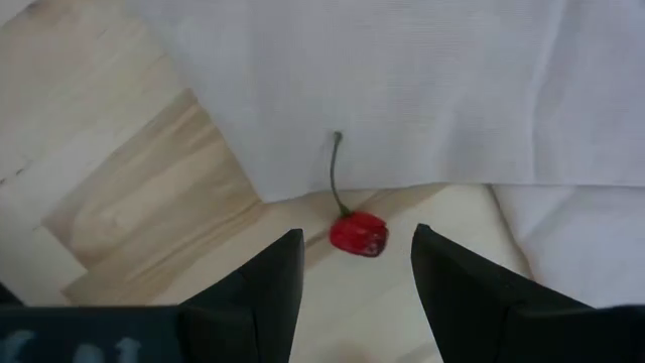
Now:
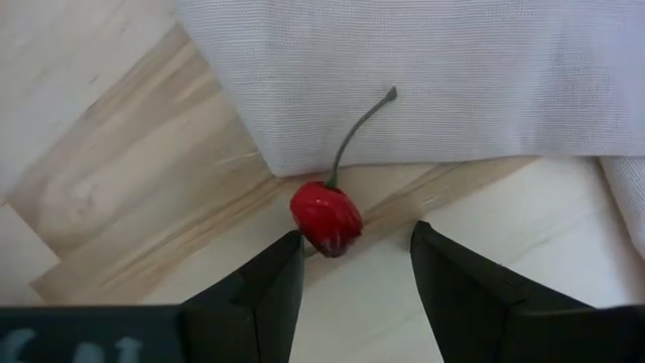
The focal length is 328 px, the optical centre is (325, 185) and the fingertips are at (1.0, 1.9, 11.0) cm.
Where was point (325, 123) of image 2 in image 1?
[299, 160]
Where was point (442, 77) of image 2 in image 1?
[382, 123]
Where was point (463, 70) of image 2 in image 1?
[396, 122]
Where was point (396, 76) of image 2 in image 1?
[349, 121]
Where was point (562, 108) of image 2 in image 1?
[468, 148]
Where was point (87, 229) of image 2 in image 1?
[110, 245]
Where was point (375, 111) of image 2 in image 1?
[336, 150]
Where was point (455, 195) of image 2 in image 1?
[394, 211]
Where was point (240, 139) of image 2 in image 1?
[234, 173]
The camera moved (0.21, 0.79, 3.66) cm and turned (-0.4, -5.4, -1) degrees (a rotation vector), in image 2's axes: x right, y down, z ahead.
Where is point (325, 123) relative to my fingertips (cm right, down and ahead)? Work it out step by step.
In image 1: (299, 160)
Lens distortion: small
With the camera's turn undone = (299, 160) rotated by (0.4, 5.4, 1) degrees = (330, 158)
Disparity in y = 158 - 123 = 35 px
Pixels from centre = 158 - 185 = -27 px
Depth = (focal length * move down - pixels from centre * move ahead) / disparity = (328 * 0.79 - (-27) * 3.66) / 35 = (259.12 - (-98.82)) / 35 = 357.94 / 35 = 10.2 cm
Right of the camera = (x - centre x) * depth / focal length = (325 - 325) * 10.2 / 328 = 0.0 cm
Down from the camera = (y - centre y) * depth / focal length = (123 - 185) * 10.2 / 328 = -1.9 cm
Offset = (right, down, depth) - fingertips = (0.0, -1.9, 10.2) - (1.0, 1.9, 11.0) = (-1.0, -3.8, -0.8) cm
Between the fingers? no
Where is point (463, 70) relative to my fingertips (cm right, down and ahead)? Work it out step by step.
In image 1: (396, 122)
Lens distortion: small
With the camera's turn undone = (396, 122) rotated by (0.4, 5.4, 1) degrees = (430, 120)
Disparity in y = 120 - 70 = 50 px
Pixels from centre = 120 - 185 = -65 px
Depth = (focal length * move down - pixels from centre * move ahead) / disparity = (328 * 0.79 - (-65) * 3.66) / 50 = (259.12 - (-237.9)) / 50 = 497.02 / 50 = 9.9 cm
Right of the camera = (x - centre x) * depth / focal length = (463 - 325) * 9.9 / 328 = 4.2 cm
Down from the camera = (y - centre y) * depth / focal length = (70 - 185) * 9.9 / 328 = -3.5 cm
Offset = (right, down, depth) - fingertips = (4.2, -3.5, 9.9) - (1.0, 1.9, 11.0) = (3.2, -5.4, -1.1) cm
Between the fingers? no
